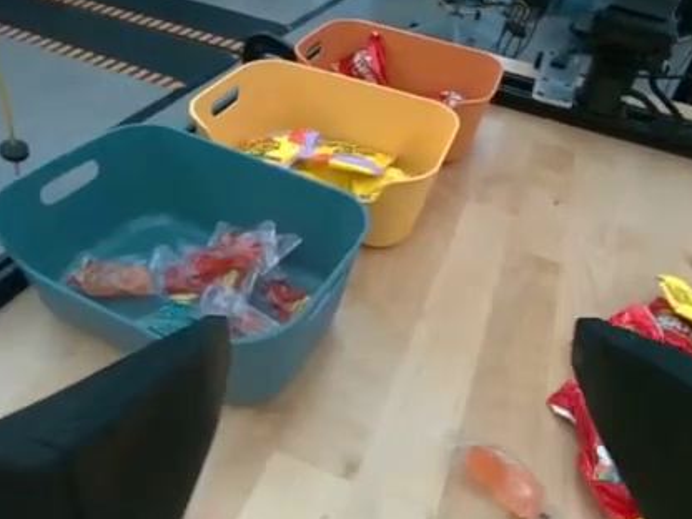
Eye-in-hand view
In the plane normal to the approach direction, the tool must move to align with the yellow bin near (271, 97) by 99 millimeters to the left and 13 millimeters up.
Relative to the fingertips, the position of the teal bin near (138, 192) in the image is higher.
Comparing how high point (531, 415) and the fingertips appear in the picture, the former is lower.
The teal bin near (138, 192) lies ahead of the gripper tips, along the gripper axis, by 298 millimeters.
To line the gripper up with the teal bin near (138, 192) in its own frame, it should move 181 millimeters to the left and 46 millimeters down.
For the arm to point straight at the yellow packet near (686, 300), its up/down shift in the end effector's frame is 117 millimeters down.
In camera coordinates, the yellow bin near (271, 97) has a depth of 512 millimeters.
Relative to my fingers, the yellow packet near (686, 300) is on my right.
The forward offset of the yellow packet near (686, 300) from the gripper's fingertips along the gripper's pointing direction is 259 millimeters.
